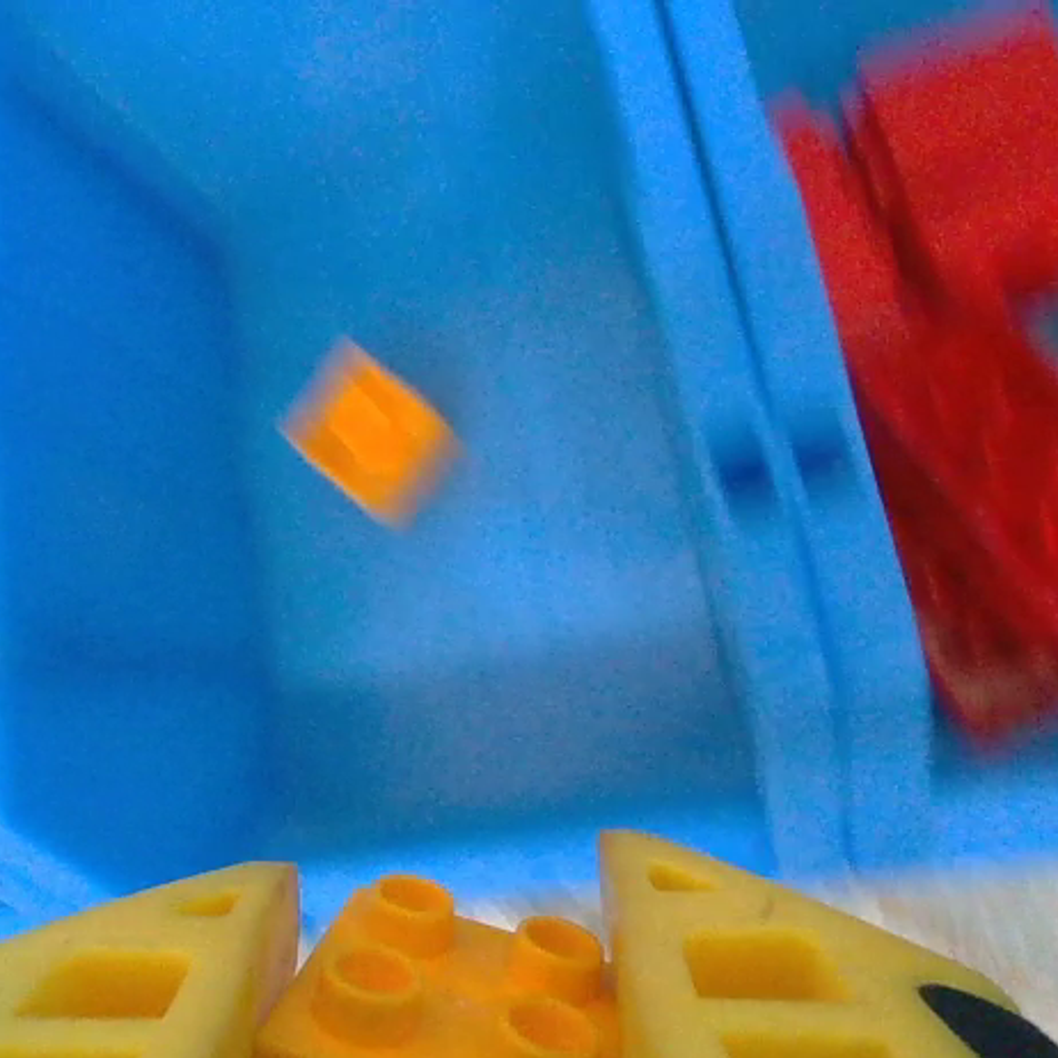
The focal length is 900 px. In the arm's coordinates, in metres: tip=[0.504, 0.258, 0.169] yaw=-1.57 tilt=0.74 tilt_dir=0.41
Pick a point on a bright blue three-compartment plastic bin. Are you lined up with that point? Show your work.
Bright blue three-compartment plastic bin: at (761, 575)
Going straight down, the gripper lands at: (430, 889)
Offset right in the image ≈ 0.036 m
Offset up in the image ≈ 0.036 m
Image right, in the arm's axes = (cos(yaw), sin(yaw)) = (cos(-1.57), sin(-1.57)) = (0.001, -1.000)
Image up, in the arm's axes = (-sin(yaw), cos(yaw)) = (1.000, 0.001)
Move = offset right × image right + offset up × image up = 0.036 × (0.001, -1.000) + 0.036 × (1.000, 0.001) = (0.036, -0.036) m
New position = tip + move = (0.504, 0.258) + (0.036, -0.036) = (0.540, 0.222) m
Distance to move = √(0.036² + (-0.036)²) = 0.051 m
Lined up (within 0.02 m)? 0.051 ≥ 0.02, so no
